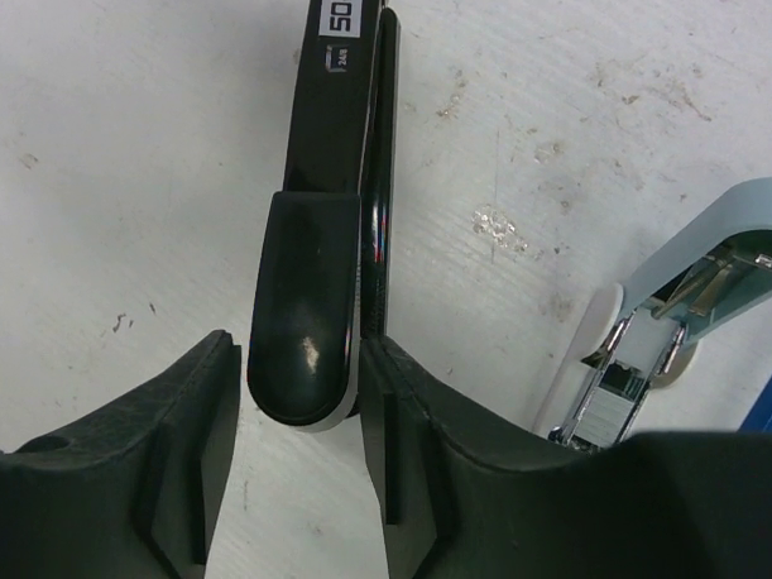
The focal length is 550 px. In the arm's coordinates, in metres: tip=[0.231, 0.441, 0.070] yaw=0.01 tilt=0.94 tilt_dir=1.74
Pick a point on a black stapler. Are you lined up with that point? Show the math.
Black stapler: pixel (322, 276)
Where the gripper would land if lowered straight down: (298, 342)
Error right in the image ≈ 0.007 m
Error up in the image ≈ 0.018 m
Image right, in the arm's axes = (cos(yaw), sin(yaw)) = (cos(0.01), sin(0.01)) = (1.000, 0.010)
Image up, in the arm's axes = (-sin(yaw), cos(yaw)) = (-0.010, 1.000)
Move = error right × image right + error up × image up = 0.007 × (1.000, 0.010) + 0.018 × (-0.010, 1.000) = (0.007, 0.018) m
Goal = tip + move = (0.231, 0.441) + (0.007, 0.018) = (0.238, 0.459) m
Length of the move = √(0.007² + 0.018²) = 0.019 m
Lined up (within 0.02 m)? 0.019 < 0.02, so yes
